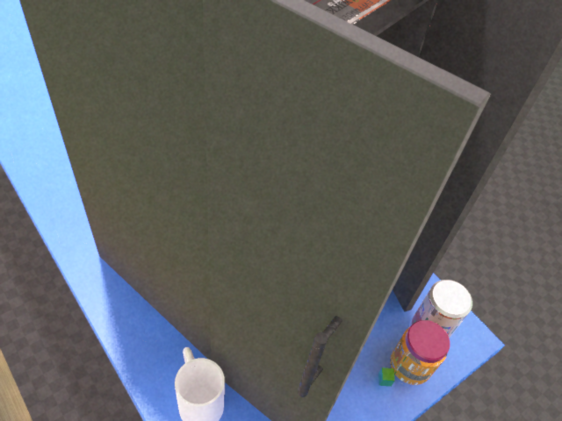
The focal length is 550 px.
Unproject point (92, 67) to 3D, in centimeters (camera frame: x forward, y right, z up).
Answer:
(54.5, -18.8, 14.2)

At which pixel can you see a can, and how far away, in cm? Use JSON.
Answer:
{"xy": [445, 305], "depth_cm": 82.0}

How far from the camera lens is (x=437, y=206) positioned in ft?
2.533

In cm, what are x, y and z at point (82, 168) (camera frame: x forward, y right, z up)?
(74.8, -27.2, 5.7)

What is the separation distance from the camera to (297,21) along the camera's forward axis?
31.4cm

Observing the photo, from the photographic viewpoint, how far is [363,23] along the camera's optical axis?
60.0cm

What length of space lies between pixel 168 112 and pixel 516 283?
187.5cm

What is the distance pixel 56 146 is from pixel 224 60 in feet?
2.760

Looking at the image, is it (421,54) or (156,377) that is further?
(156,377)

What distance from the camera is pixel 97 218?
83.6 centimetres

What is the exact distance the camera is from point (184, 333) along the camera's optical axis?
868 mm

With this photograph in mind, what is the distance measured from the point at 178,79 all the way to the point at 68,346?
4.997ft

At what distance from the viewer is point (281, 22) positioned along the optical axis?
322 millimetres

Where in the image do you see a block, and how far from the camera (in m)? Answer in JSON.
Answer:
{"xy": [386, 376], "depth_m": 0.845}

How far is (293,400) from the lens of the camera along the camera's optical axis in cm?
69.8

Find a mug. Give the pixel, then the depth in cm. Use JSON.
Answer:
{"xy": [199, 388], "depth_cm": 82.8}

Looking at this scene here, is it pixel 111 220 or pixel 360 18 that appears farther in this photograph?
pixel 111 220

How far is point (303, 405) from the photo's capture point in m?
0.688

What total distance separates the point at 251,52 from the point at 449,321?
0.606 metres

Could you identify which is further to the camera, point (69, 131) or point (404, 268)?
point (404, 268)

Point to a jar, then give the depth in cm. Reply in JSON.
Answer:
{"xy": [420, 352], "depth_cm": 79.4}
